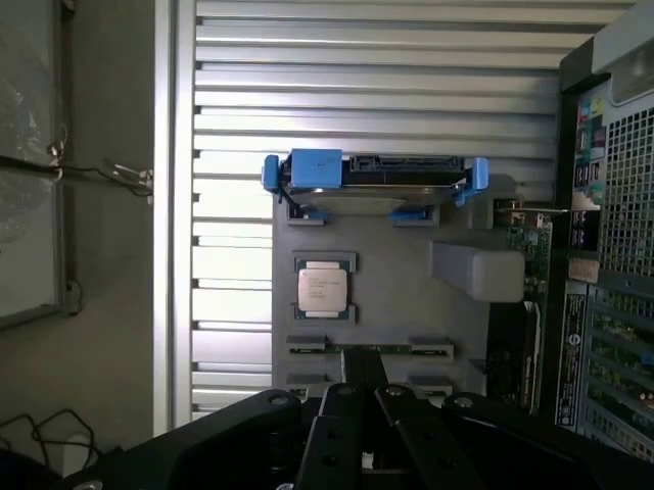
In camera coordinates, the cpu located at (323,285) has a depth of thirty-five centimetres.
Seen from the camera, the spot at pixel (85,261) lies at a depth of one hundred twenty-two centimetres.
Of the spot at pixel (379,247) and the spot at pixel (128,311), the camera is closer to the spot at pixel (379,247).
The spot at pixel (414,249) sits thirty-six centimetres from the camera.
